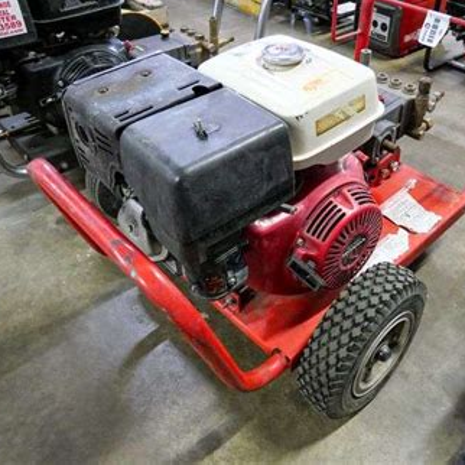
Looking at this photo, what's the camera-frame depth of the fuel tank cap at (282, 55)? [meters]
1.19 m

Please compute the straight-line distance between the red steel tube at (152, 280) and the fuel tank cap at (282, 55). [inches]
17 in

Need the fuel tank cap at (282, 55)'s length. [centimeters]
7 cm

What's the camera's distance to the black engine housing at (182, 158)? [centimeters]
97 cm

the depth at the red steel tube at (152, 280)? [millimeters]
1007 mm

